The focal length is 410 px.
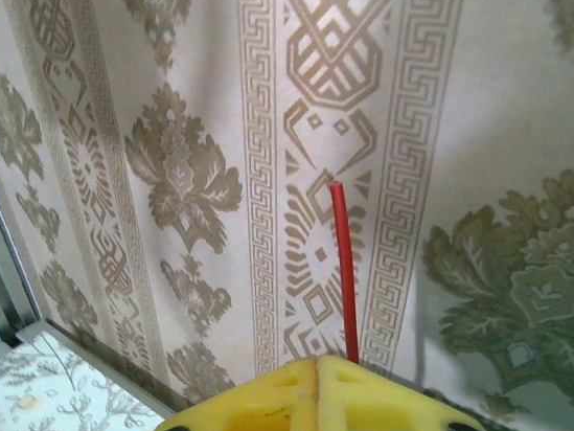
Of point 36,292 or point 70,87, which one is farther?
point 36,292

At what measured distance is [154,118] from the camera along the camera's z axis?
0.171 m

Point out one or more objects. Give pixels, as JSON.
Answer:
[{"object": "dark red cable", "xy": [342, 270]}]

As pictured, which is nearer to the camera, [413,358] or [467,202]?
[467,202]

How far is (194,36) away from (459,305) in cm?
12.4

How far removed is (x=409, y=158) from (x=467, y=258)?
3.4cm

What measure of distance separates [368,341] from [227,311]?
0.246 ft

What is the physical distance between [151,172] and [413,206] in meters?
0.121

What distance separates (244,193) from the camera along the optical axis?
15.8 centimetres

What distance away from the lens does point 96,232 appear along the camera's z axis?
0.241 metres

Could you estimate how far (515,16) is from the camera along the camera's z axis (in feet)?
0.284

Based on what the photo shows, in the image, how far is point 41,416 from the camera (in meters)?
0.250

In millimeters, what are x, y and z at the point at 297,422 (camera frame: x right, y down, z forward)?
(2, 33, 64)

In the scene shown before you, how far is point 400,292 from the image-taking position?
0.133 m

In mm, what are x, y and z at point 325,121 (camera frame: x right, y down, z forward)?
(12, -29, 125)

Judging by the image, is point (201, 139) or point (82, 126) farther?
point (82, 126)

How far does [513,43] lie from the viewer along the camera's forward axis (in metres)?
0.089

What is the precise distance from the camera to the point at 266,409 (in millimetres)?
71
